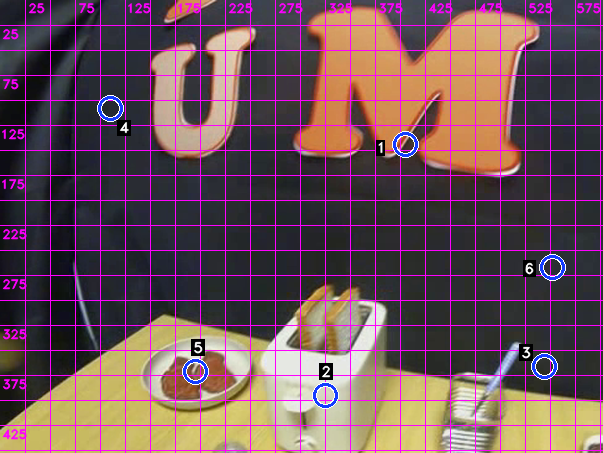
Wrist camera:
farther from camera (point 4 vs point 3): Point 4.
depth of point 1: 574 mm.
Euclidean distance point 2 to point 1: 408 mm.
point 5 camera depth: 626 mm.
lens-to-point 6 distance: 489 mm.
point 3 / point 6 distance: 191 mm.
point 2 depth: 395 mm.
